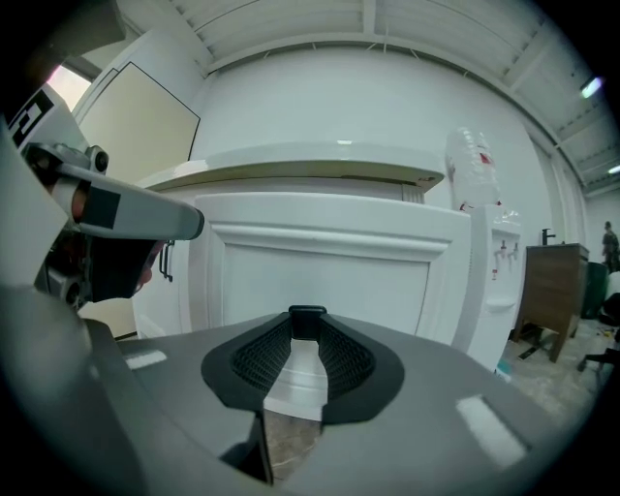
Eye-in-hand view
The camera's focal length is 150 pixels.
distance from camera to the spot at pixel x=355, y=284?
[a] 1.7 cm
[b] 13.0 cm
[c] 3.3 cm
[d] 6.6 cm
[b] 13.0 cm
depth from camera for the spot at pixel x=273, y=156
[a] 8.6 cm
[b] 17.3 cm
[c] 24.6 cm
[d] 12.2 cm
[c] 24.6 cm
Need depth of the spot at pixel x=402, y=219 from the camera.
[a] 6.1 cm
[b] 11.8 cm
[b] 11.8 cm
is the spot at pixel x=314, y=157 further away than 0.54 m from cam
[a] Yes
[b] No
[b] No
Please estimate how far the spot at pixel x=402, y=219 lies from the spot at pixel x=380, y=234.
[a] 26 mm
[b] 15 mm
[a] 26 mm
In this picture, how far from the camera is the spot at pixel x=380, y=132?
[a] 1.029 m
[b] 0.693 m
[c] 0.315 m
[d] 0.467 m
[b] 0.693 m
